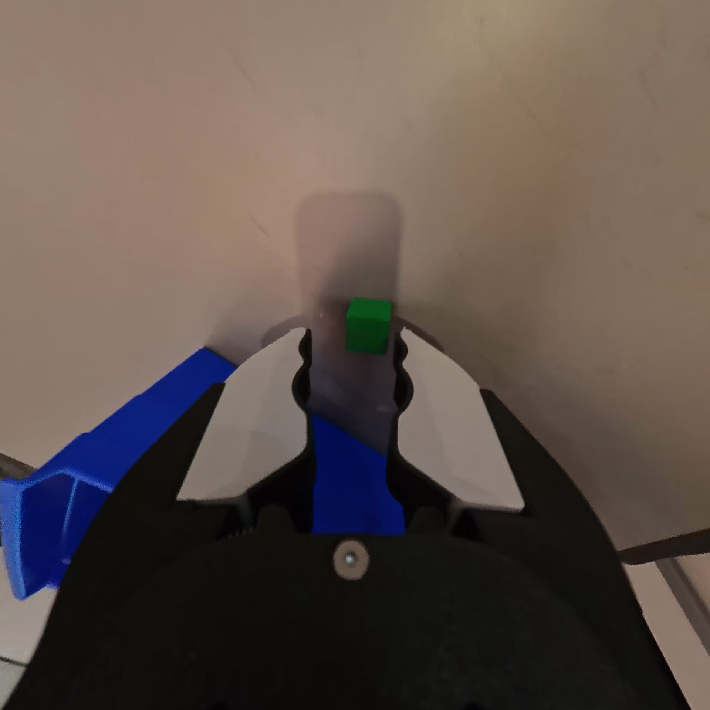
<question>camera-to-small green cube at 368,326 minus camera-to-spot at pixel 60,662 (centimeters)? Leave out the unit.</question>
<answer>9.7</answer>
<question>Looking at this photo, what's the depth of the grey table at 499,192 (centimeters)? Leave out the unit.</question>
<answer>11.7</answer>
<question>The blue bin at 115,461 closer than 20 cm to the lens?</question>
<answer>Yes.</answer>
